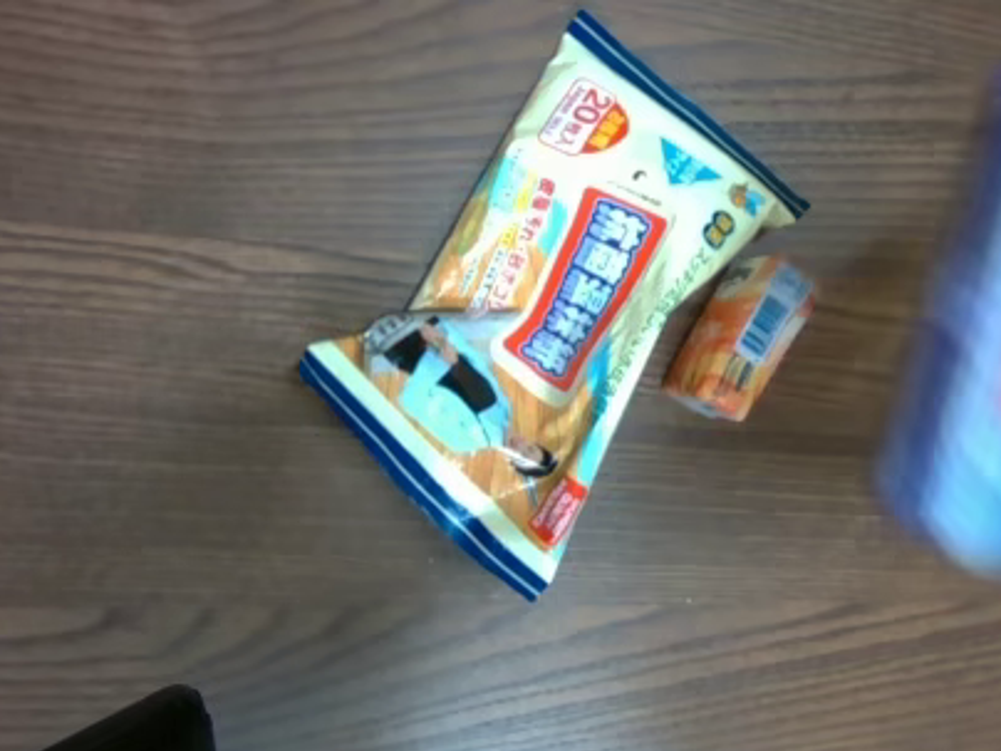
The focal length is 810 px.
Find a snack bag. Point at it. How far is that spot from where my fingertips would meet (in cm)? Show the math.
Where the fingertips would meet: pixel (611, 733), depth ≈ 9.5 cm
Snack bag: pixel (625, 197), depth ≈ 34.4 cm
Forward = object depth - fingertip depth = 34.4 - 9.5 = 24.9 cm
Right of the fingertips ≈ 0.4 cm
Down from the fingertips ≈ -14.1 cm
Total distance = sqrt(forward^2 + right^2 + down^2) = sqrt(24.9^2 + 0.4^2 + (-14.1)^2) = 28.6 cm
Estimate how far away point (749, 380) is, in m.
0.348
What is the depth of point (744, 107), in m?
0.397
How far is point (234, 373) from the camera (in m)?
0.352
